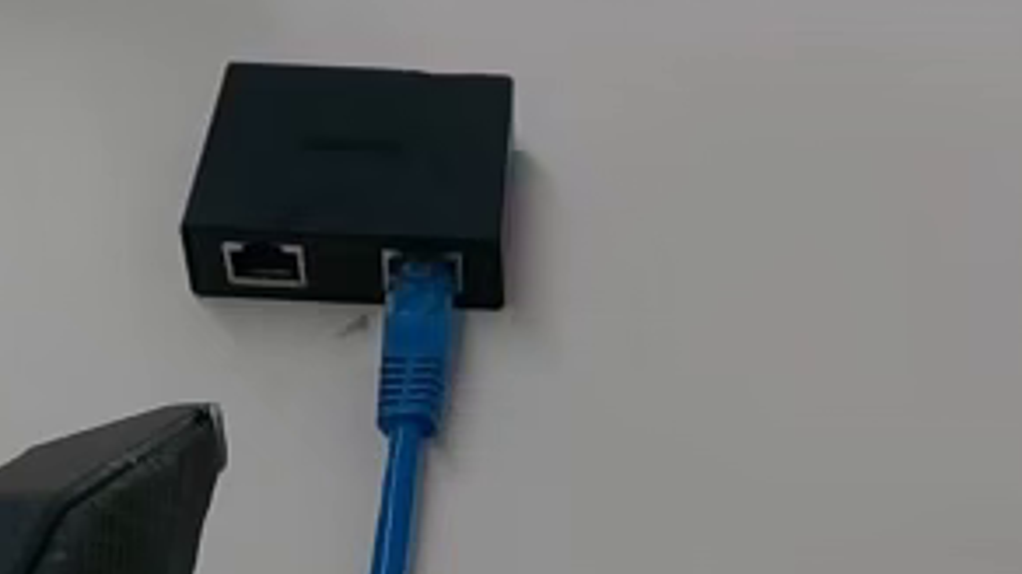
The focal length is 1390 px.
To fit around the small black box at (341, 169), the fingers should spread 5.2cm.
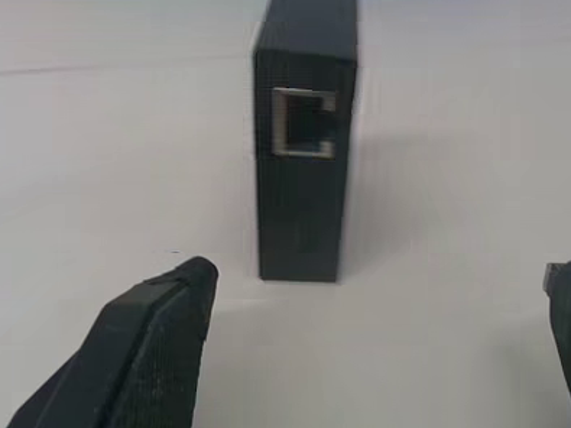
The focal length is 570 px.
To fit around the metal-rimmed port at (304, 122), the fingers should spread 1.2cm.
